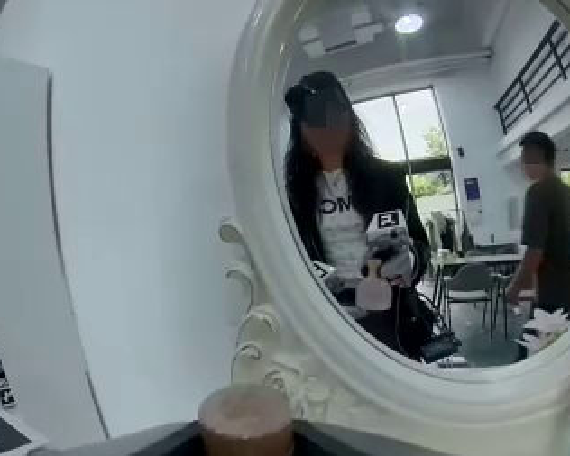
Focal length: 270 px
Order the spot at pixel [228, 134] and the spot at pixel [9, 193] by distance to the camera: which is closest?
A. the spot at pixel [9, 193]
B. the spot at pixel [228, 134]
B
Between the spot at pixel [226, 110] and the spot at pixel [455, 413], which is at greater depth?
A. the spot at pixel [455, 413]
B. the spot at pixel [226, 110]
B
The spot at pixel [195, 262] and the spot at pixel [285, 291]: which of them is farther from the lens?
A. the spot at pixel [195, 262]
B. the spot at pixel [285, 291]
A
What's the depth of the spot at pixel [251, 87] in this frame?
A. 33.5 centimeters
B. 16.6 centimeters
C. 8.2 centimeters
A
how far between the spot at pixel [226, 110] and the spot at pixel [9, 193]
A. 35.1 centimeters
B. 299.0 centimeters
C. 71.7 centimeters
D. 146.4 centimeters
C
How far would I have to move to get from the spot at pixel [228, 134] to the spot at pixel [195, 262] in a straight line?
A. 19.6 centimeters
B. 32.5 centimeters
A
